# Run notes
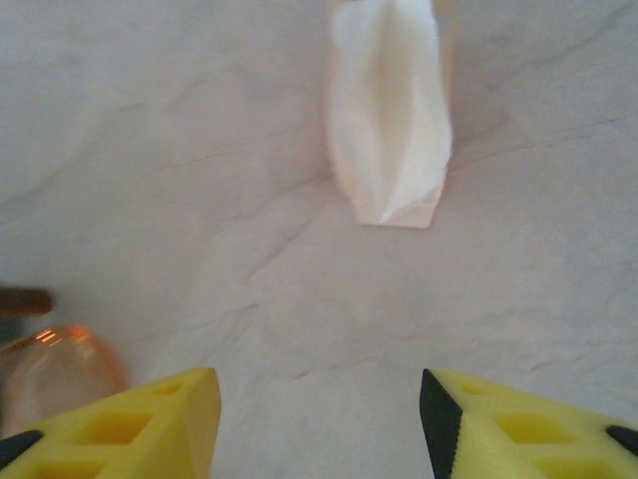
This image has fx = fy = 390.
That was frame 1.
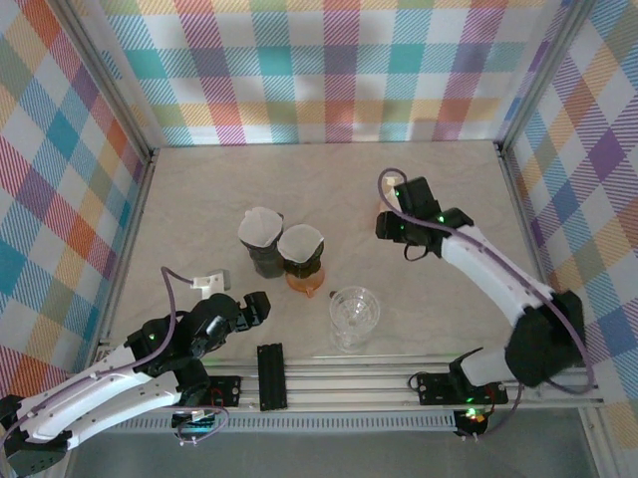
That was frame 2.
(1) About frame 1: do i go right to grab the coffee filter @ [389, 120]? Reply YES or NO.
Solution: YES.
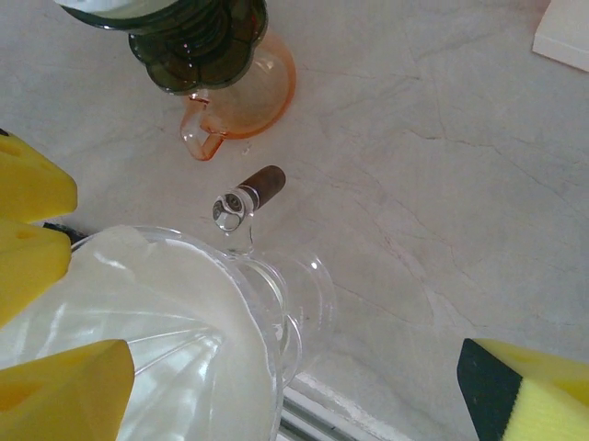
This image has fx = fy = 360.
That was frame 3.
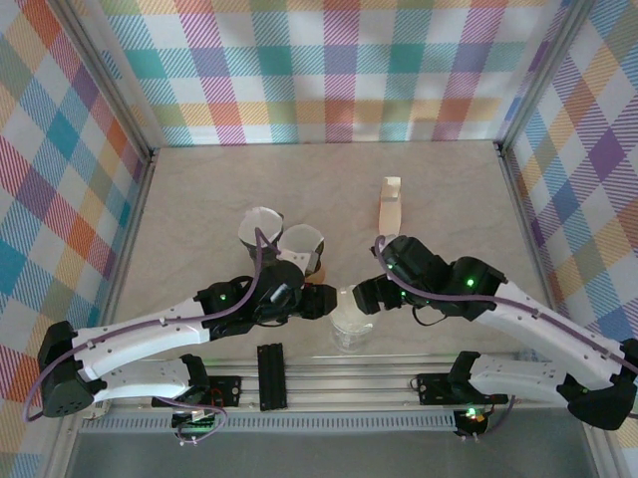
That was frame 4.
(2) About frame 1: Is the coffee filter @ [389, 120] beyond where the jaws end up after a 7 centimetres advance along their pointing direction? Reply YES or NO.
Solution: YES.
